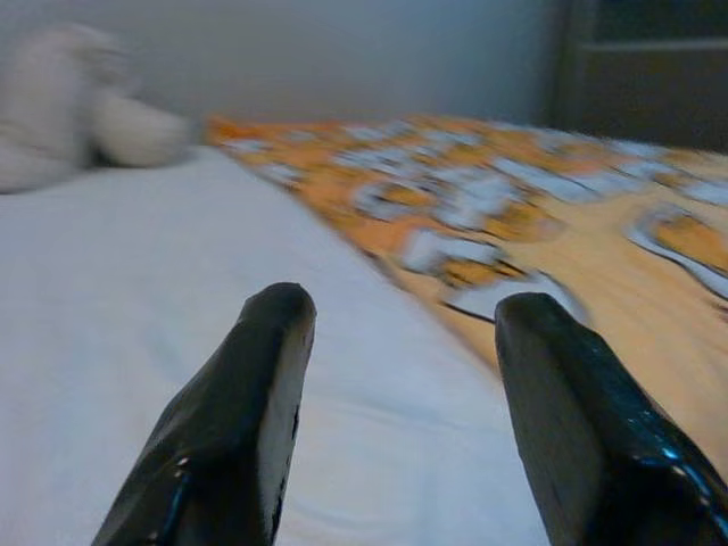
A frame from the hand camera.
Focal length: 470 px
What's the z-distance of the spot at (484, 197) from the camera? 746 mm
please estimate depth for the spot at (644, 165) 879 mm
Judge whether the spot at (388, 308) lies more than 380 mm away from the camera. Yes
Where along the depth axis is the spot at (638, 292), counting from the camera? 466 mm
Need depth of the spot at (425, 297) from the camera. 484 mm
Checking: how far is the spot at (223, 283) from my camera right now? 547 mm
